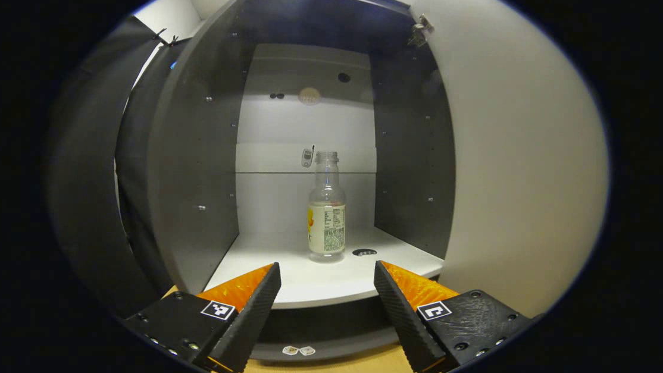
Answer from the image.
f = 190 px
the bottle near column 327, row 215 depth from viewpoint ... 28 cm.
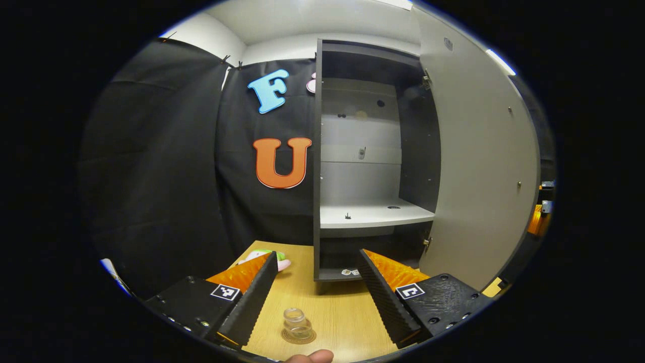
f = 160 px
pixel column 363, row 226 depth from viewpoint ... 35 cm.
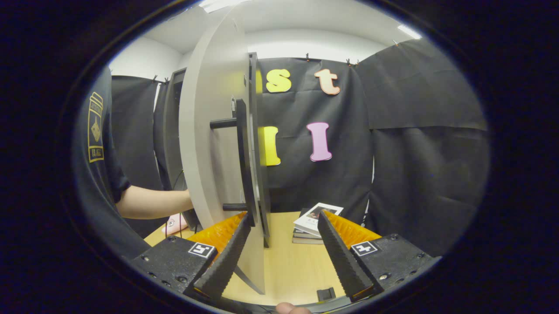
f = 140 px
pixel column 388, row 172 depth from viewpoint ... 69 cm.
